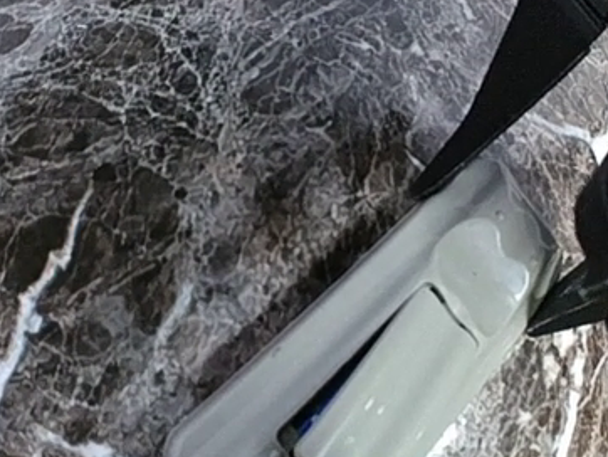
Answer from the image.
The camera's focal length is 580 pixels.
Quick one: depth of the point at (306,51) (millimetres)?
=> approximately 176 millimetres
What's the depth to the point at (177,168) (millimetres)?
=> approximately 151 millimetres
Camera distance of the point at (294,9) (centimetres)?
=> approximately 17.9 centimetres
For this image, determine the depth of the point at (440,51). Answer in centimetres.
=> approximately 19.7 centimetres
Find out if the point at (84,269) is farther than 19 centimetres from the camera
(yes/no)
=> no
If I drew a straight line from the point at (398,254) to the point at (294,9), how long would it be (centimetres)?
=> approximately 8.8 centimetres
